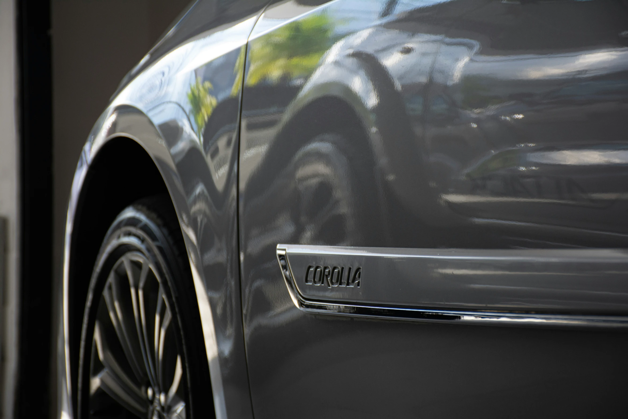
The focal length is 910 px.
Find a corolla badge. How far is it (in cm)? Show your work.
Location: (333, 276)
Opposite edges: (305, 275), (361, 276)
Size in the image = sqrt((361 - 305)**2 + (276 - 275)**2) = 56 px
Physical size ~ 7.1 cm
Depth = focal length * physical size / size in the image = 910 * 7.1 / 56 = 115.4 cm
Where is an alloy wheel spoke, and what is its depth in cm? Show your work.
Location: (124, 325)
Opposite edges: (111, 273), (140, 380)
Size in the image = sqrt((140 - 111)**2 + (380 - 273)**2) = 111 px
Physical size ~ 19.9 cm
Depth = focal length * physical size / size in the image = 910 * 19.9 / 111 = 163.1 cm
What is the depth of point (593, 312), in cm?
95.3
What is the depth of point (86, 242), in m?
1.777
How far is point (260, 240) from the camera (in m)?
1.247
